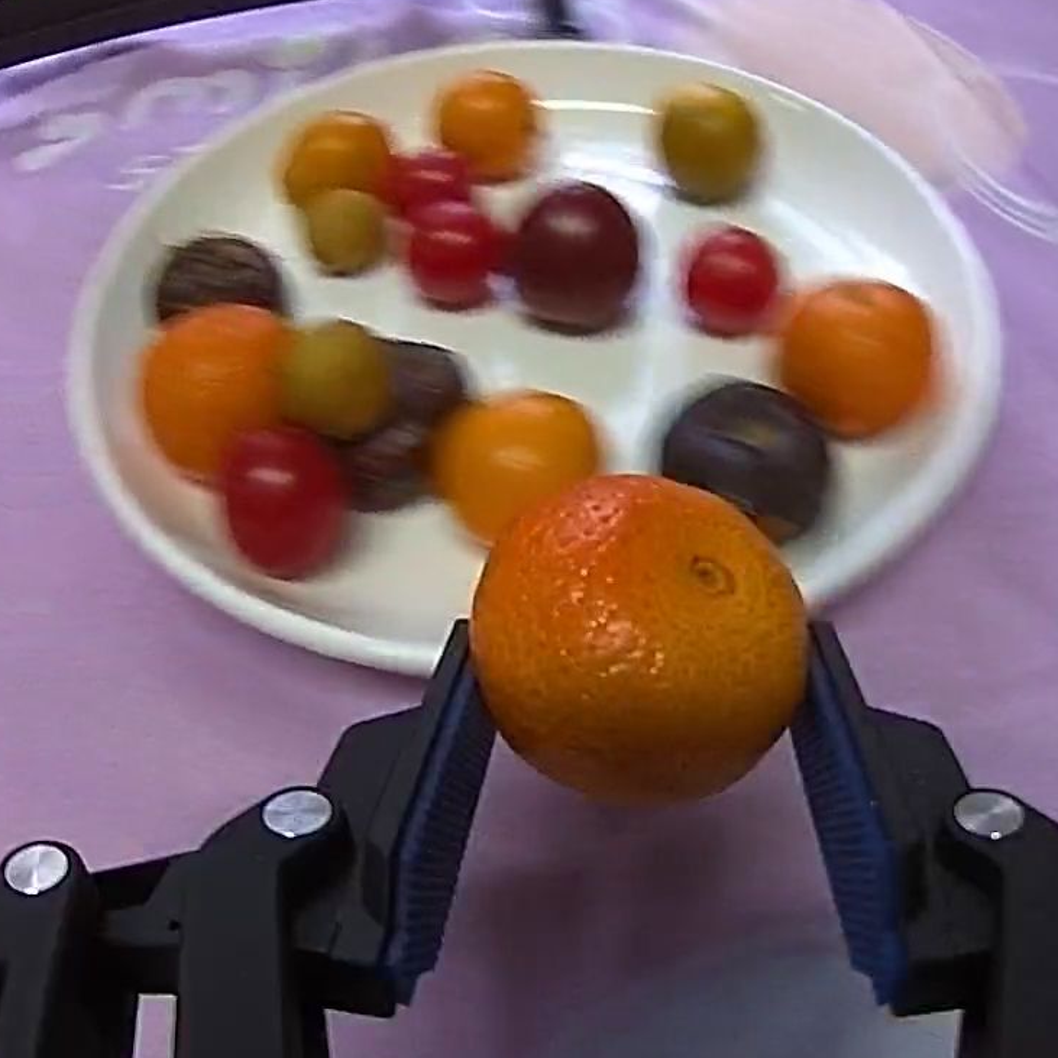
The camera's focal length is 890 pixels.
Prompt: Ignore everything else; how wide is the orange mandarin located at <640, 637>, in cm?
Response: About 4.1 centimetres

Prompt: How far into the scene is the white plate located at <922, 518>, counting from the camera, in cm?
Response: About 18.0 centimetres

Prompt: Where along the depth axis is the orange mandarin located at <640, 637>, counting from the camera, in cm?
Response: About 9.7 centimetres

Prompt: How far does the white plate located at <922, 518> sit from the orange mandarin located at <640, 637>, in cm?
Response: About 10.3 centimetres

